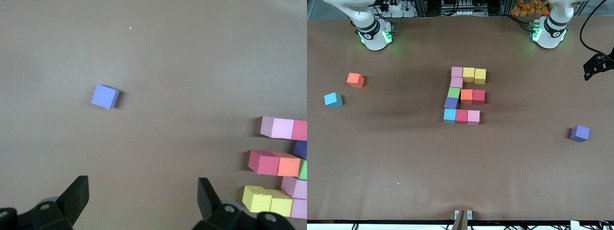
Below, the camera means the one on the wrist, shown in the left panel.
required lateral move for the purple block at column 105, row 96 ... left
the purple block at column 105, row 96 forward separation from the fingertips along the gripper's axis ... 39.9 centimeters
